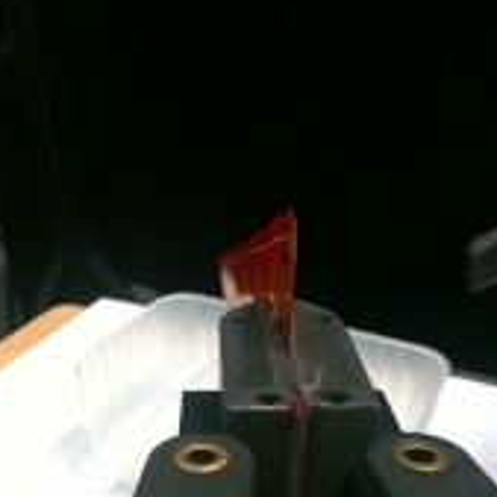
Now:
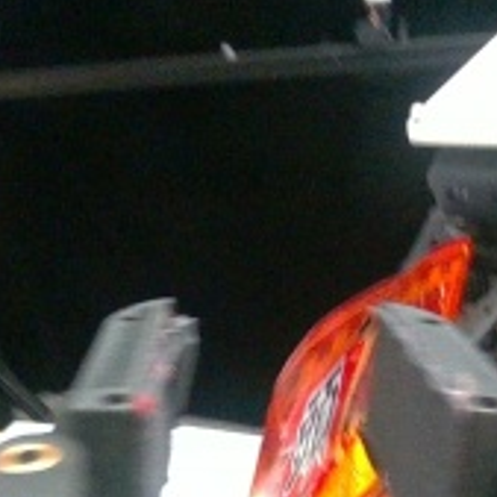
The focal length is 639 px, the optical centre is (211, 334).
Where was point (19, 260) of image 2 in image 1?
[115, 142]
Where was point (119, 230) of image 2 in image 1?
[220, 117]
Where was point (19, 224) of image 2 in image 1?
[118, 104]
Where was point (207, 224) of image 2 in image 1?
[314, 116]
